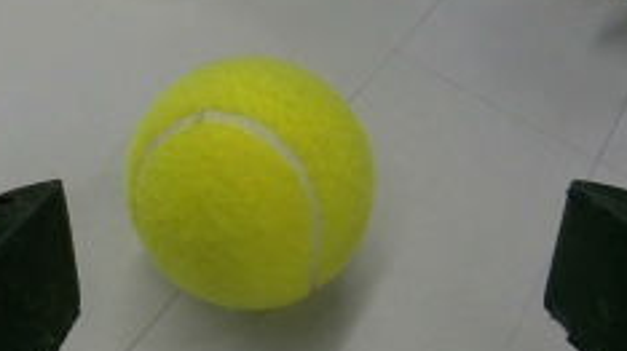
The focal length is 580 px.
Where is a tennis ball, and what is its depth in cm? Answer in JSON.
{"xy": [250, 167], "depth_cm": 13.0}
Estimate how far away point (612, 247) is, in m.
0.086
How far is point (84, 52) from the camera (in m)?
0.226
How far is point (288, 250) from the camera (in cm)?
13.6
